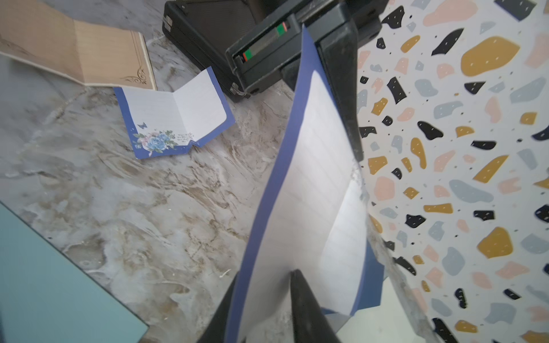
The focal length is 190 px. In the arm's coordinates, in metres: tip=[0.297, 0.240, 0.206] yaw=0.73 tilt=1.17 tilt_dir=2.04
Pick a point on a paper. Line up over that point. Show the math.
Paper: pixel (176, 120)
Spot straight below the gripper: (186, 302)
Gap right in the picture ~ -0.082 m
Gap up in the picture ~ 0.238 m
Picture right, in the arm's axes = (cos(yaw), sin(yaw)) = (cos(0.73), sin(0.73)) = (0.745, 0.667)
Picture up, in the arm's axes = (-sin(yaw), cos(yaw)) = (-0.667, 0.745)
Move = gap right * picture right + gap up * picture up = -0.082 * (0.745, 0.667) + 0.238 * (-0.667, 0.745) = (-0.220, 0.123) m
New position = tip + move = (0.297, 0.240) + (-0.220, 0.123) = (0.077, 0.363) m
Distance to move = sqrt((-0.220)**2 + 0.123**2) = 0.252 m
Lined up before moving (within 0.02 m)? 0.252 >= 0.02, so no
